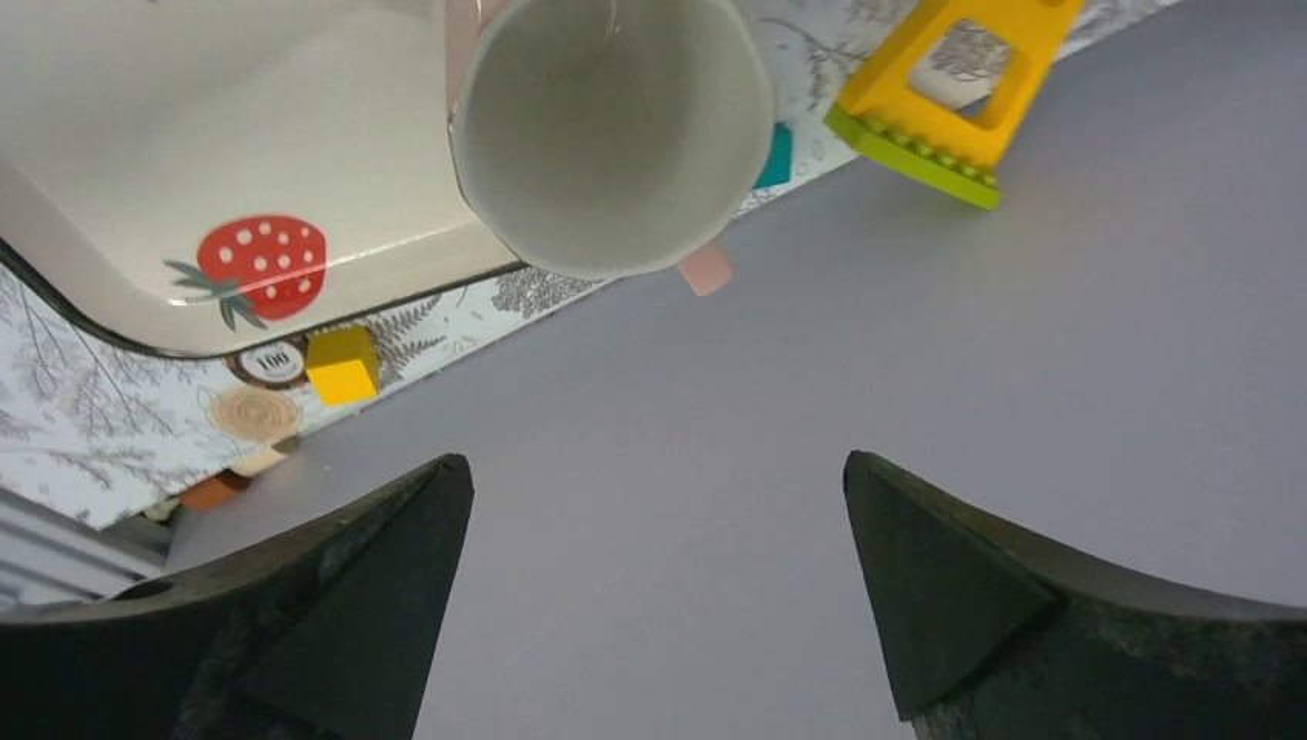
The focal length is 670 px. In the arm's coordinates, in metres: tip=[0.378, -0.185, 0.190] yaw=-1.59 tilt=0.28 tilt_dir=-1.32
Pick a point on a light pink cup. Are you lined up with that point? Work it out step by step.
Light pink cup: at (623, 219)
Going straight down, the gripper lands at: (596, 284)
Error right in the picture ≈ 0.012 m
Error up in the picture ≈ 0.010 m
Picture right, in the arm's axes = (cos(yaw), sin(yaw)) = (cos(-1.59), sin(-1.59)) = (-0.019, -1.000)
Picture up, in the arm's axes = (-sin(yaw), cos(yaw)) = (1.000, -0.019)
Move = error right * picture right + error up * picture up = 0.012 * (-0.019, -1.000) + 0.010 * (1.000, -0.019) = (0.010, -0.012) m
Target = tip + move = (0.378, -0.185) + (0.010, -0.012) = (0.388, -0.197) m
Distance to move = sqrt(0.010^2 + (-0.012)^2) = 0.016 m
Lined up (within 0.02 m)? 0.016 < 0.02, so yes
